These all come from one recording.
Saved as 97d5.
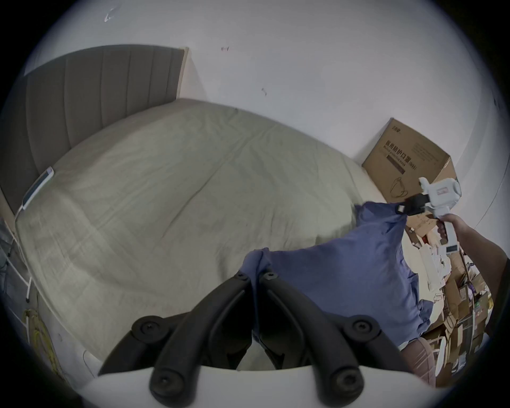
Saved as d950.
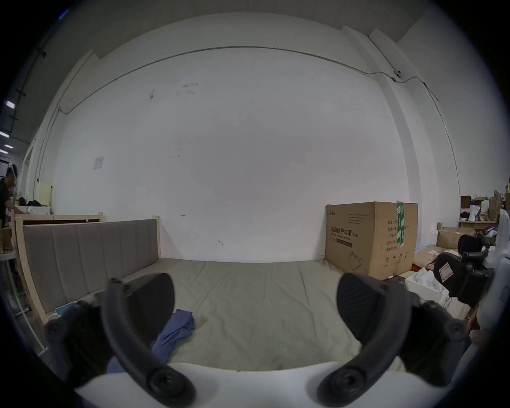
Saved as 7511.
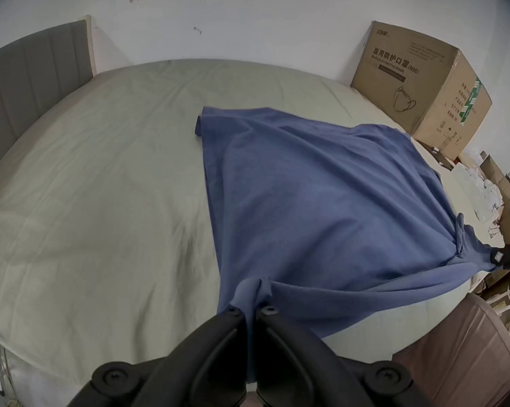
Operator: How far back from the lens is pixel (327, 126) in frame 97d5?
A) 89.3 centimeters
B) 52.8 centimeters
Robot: A
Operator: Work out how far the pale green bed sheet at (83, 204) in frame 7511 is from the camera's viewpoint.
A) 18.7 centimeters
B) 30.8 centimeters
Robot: A
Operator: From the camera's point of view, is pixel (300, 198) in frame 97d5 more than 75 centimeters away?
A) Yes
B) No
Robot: B
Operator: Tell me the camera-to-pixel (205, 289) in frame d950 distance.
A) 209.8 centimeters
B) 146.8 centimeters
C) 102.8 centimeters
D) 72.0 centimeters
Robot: D
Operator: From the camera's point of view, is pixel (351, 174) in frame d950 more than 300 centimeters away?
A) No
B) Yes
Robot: A
